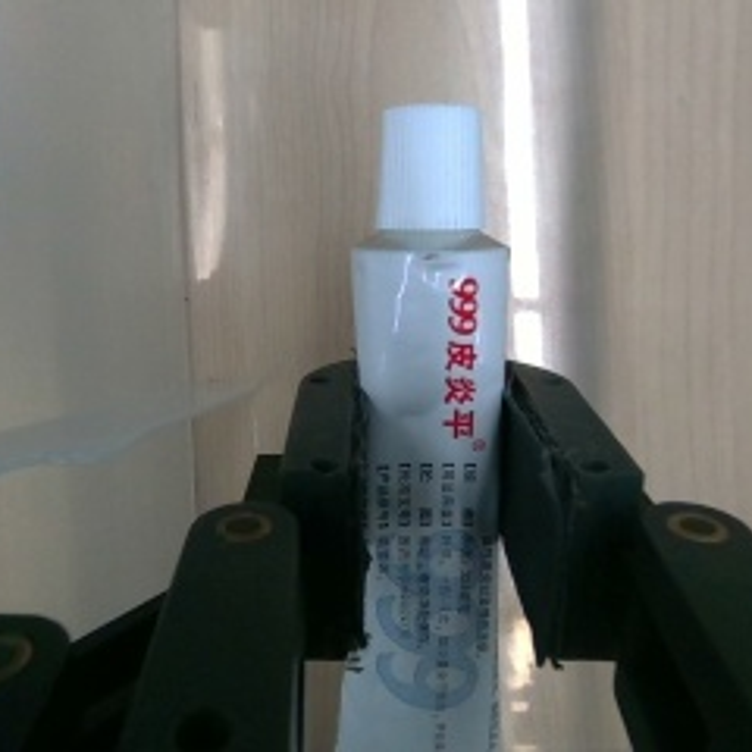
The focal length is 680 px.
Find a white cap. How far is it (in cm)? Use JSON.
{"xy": [430, 133], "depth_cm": 8.7}
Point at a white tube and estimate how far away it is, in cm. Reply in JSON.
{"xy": [430, 264], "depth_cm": 8.5}
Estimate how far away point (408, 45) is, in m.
0.152
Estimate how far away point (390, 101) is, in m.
0.153
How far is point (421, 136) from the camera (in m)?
0.087
